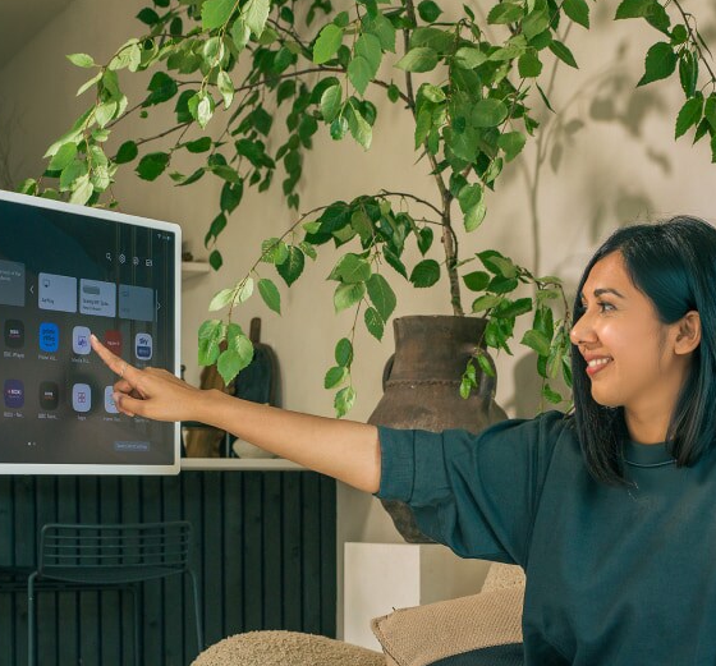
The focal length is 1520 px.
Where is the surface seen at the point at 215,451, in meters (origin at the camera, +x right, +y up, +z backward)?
(-0.45, -0.38, -4.81)

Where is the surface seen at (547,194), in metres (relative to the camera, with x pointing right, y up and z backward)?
(0.41, 0.30, -3.35)

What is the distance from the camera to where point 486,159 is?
2.88 m

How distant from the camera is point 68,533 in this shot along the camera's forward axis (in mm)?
4122

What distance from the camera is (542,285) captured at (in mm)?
3089

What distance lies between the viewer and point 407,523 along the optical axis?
3350 mm

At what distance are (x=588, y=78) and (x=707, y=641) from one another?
1.67 m

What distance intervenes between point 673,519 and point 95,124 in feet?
4.76

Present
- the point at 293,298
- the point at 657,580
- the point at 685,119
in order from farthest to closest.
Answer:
the point at 293,298, the point at 685,119, the point at 657,580

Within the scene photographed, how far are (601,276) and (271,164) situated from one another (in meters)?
2.03

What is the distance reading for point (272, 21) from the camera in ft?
12.8

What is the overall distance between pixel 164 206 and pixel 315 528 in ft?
5.22

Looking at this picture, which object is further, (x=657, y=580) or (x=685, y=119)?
(x=685, y=119)

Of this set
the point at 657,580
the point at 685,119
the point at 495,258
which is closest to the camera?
the point at 657,580

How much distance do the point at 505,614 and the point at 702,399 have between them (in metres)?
0.70

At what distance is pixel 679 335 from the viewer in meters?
1.92

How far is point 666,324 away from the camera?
192 cm

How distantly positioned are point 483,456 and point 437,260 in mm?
1715

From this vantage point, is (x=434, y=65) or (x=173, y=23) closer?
(x=434, y=65)

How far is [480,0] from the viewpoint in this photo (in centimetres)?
362

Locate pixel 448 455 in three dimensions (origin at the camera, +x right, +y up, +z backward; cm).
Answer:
(12, -17, -207)

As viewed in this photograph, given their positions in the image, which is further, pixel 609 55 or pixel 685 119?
pixel 609 55

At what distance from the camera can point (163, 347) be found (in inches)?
82.3
